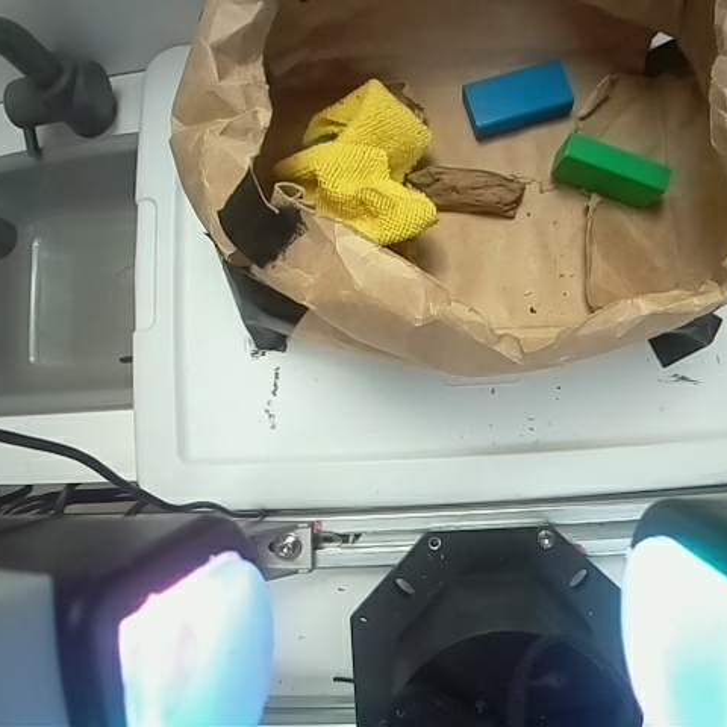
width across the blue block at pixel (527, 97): 1.3 in
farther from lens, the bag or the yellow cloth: the bag
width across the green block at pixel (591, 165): 1.1 in
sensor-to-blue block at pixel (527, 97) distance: 11.3 in
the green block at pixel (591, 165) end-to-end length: 2.5 in
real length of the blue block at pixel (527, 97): 2.4 in
